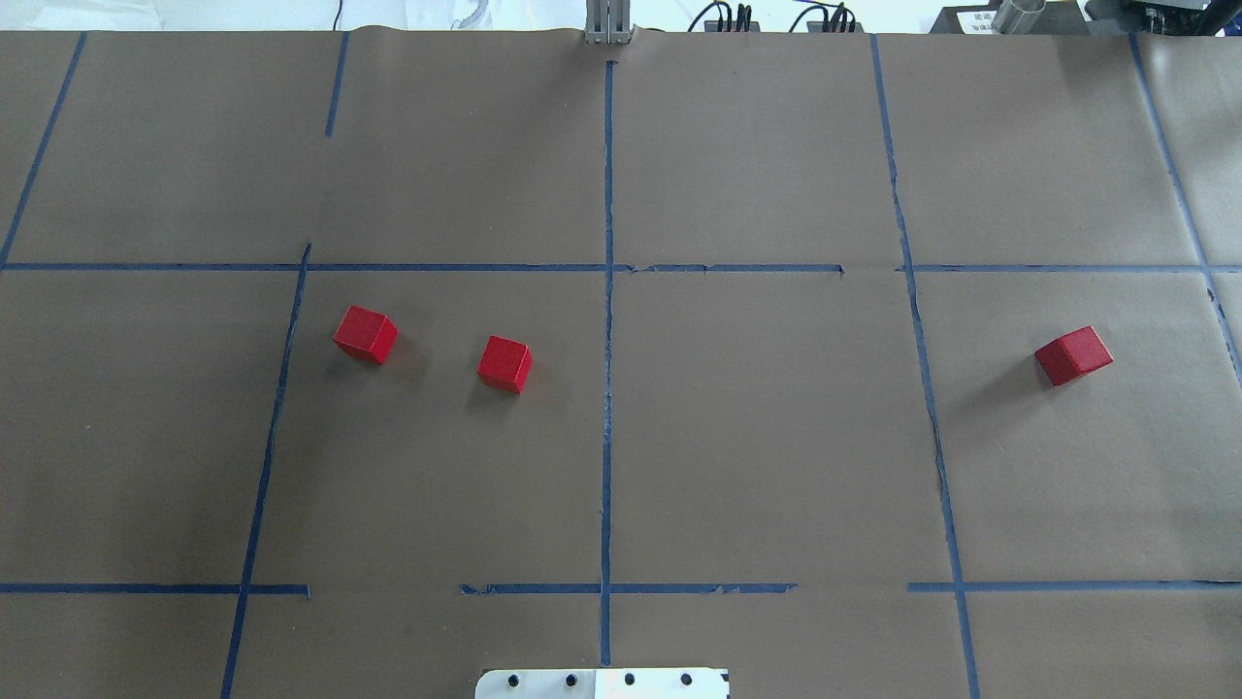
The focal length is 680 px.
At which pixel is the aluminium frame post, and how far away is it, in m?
(607, 21), 0.992 m
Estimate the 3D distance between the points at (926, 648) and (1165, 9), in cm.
118.1
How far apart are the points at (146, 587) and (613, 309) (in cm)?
61.6
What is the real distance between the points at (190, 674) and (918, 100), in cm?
117.2
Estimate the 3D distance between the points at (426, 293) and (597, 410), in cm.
27.5
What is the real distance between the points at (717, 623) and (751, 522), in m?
0.118
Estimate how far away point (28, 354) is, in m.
0.850
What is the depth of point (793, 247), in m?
0.907
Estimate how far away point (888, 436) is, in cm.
82.0
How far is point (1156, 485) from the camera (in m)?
0.801
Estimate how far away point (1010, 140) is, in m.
0.976
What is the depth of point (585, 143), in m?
0.970
